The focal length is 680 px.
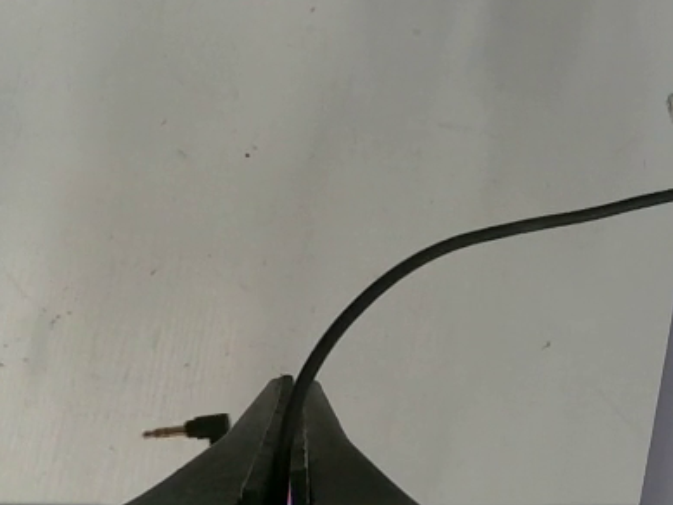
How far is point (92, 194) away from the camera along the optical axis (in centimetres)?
35.1

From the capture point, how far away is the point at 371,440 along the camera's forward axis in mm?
447

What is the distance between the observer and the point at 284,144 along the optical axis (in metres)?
0.415

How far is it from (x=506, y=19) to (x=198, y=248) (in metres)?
0.297

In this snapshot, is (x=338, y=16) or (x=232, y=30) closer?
(x=232, y=30)

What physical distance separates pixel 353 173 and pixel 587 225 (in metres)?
0.238

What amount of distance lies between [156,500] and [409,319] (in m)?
0.394

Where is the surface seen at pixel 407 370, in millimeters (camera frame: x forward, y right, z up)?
(465, 49, -82)

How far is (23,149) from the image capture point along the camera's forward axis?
333 millimetres

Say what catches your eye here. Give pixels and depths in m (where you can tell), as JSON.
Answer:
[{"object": "cord", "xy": [457, 241]}, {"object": "plug", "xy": [189, 431], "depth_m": 0.376}]

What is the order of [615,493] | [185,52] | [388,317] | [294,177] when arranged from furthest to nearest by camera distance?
[615,493] → [388,317] → [294,177] → [185,52]

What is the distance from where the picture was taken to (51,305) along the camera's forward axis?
338mm

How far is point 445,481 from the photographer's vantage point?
0.483 metres

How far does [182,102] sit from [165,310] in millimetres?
114

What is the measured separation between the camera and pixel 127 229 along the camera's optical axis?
0.361 metres

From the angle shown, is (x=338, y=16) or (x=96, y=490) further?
(x=338, y=16)

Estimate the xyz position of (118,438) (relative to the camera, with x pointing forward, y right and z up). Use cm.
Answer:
(35.4, -11.7, -10.0)

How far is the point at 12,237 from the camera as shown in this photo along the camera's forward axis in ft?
1.080
